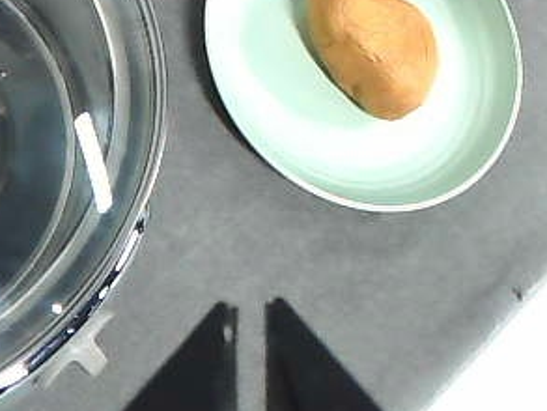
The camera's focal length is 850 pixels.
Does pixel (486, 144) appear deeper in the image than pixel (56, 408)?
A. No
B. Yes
B
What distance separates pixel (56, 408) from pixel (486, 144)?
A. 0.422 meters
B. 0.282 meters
B
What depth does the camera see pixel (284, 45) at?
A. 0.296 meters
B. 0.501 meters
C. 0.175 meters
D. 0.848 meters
B
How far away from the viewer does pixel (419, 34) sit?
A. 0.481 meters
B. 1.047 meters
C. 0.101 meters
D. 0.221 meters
A
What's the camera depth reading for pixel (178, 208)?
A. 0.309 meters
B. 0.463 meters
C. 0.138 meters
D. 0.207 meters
B
